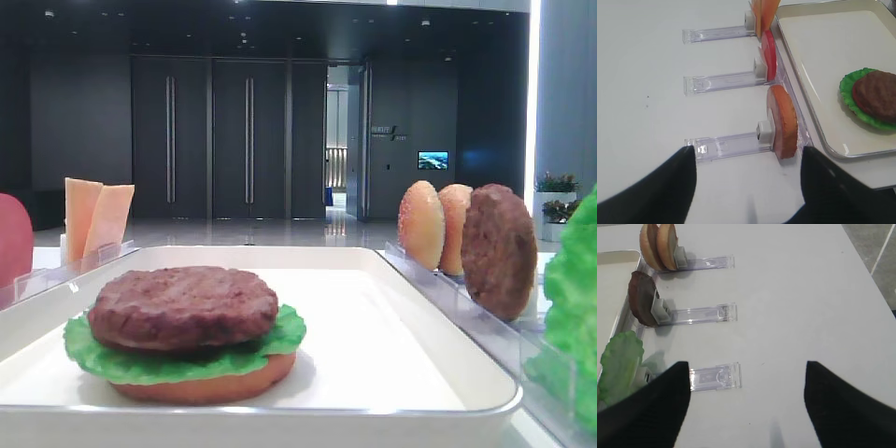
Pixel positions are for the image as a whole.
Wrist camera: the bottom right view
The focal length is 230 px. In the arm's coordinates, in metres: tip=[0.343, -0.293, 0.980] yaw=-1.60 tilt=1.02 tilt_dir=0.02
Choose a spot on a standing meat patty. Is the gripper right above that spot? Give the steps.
Standing meat patty: pixel (641, 299)
Spot straight below the gripper: (758, 447)
Offset right in the picture ≈ -0.169 m
Offset up in the picture ≈ 0.191 m
Picture right, in the arm's axes = (cos(yaw), sin(yaw)) = (cos(-1.60), sin(-1.60)) = (-0.029, -1.000)
Picture up, in the arm's axes = (-sin(yaw), cos(yaw)) = (1.000, -0.029)
Move = offset right · picture right + offset up · picture up = -0.169 · (-0.029, -1.000) + 0.191 · (1.000, -0.029) = (0.196, 0.163) m
Goal = tip + move = (0.343, -0.293) + (0.196, 0.163) = (0.539, -0.130) m
Distance to move = √(0.196² + 0.163²) = 0.255 m
Lined up (within 0.02 m)? 0.255 ≥ 0.02, so no
